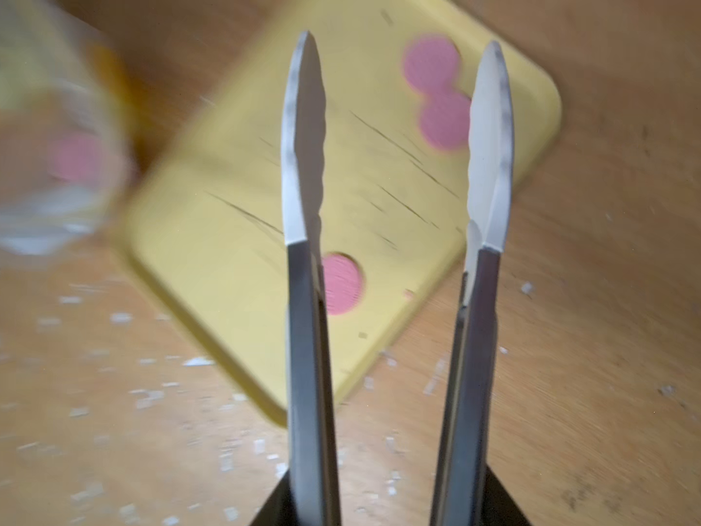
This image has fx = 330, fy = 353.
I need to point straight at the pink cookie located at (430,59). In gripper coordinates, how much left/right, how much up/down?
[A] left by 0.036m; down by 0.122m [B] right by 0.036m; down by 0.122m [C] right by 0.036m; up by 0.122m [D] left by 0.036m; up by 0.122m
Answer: [C]
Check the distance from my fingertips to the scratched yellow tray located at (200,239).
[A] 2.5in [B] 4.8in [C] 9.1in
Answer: [C]
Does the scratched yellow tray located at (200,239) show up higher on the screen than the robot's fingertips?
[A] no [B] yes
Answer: [B]
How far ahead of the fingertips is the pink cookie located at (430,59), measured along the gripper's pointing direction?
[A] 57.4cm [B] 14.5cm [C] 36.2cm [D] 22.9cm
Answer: [D]
